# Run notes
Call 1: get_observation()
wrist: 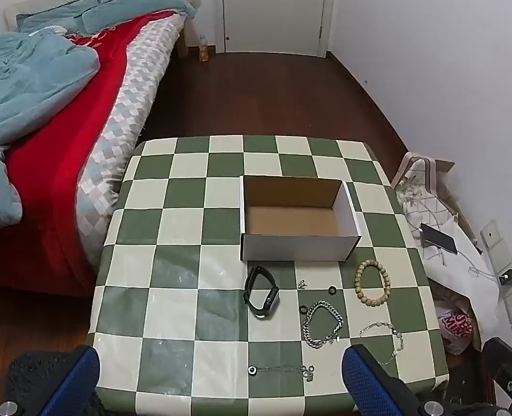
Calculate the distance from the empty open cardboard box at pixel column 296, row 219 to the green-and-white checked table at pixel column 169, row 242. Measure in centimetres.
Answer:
22.3cm
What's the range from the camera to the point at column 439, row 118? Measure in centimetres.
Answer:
107.1cm
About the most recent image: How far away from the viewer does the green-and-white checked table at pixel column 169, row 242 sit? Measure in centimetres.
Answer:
46.8cm
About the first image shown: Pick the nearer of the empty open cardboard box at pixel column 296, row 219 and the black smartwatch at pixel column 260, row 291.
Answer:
the black smartwatch
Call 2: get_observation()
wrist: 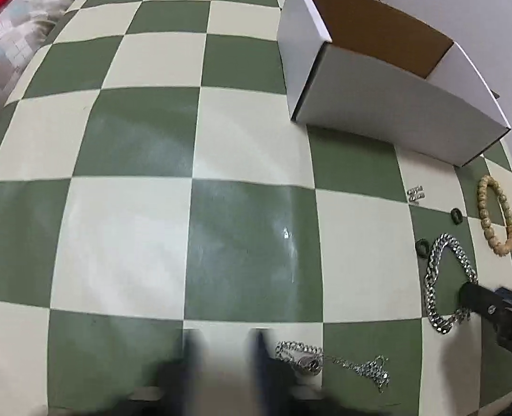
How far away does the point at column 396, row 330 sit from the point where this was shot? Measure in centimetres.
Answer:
15.4cm
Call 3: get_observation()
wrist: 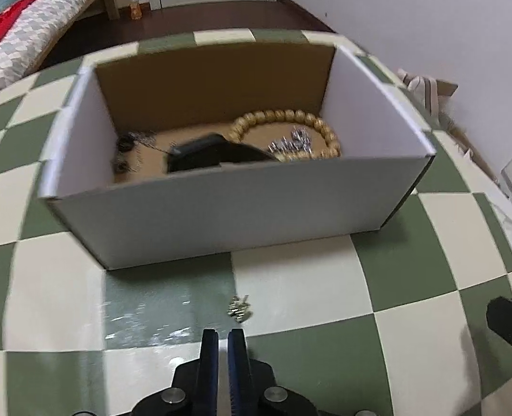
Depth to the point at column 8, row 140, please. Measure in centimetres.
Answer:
21.9cm
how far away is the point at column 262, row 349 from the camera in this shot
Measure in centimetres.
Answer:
13.5cm
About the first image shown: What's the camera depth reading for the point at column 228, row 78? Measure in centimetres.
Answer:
187.4cm
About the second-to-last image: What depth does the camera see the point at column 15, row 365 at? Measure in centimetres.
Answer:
10.1cm
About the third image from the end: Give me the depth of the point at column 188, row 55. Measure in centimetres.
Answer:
217.2cm
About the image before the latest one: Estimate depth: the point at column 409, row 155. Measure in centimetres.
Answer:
21.4cm
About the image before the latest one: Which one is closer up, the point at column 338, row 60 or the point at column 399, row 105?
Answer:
the point at column 338, row 60
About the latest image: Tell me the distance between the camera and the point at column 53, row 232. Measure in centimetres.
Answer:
16.3cm
